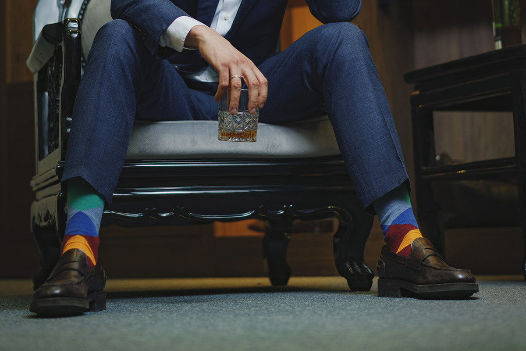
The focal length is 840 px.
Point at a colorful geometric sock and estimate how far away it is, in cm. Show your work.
Location: (83, 219)
Edges: (81, 178), (89, 266)
Size in the image = sqrt((89 - 81)^2 + (266 - 178)^2) = 88 px
Real size ≈ 18.1 cm
Distance = focal length * real size / size in the image = 840 * 18.1 / 88 = 172.8 cm
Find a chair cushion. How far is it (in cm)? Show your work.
Location: (213, 147)
Edges: (131, 141), (334, 141)
Size in the image = 334 - 131 = 203 px
Real size ≈ 49.7 cm
Distance = focal length * real size / size in the image = 840 * 49.7 / 203 = 205.7 cm
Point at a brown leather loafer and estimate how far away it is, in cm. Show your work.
Location: (422, 274)
Edges: (377, 267), (477, 284)
Size in the image = sqrt((477 - 377)^2 + (284 - 267)^2) = 101 px
Real size ≈ 20.7 cm
Distance = focal length * real size / size in the image = 840 * 20.7 / 101 = 172.2 cm
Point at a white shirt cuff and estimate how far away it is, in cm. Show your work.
Location: (178, 32)
Edges: (160, 45), (194, 18)
Size in the image = sqrt((194 - 160)^2 + (45 - 18)^2) = 43 px
Real size ≈ 9.4 cm
Distance = focal length * real size / size in the image = 840 * 9.4 / 43 = 183.6 cm
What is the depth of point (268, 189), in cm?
210.1
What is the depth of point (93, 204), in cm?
172.9
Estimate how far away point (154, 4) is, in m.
1.847
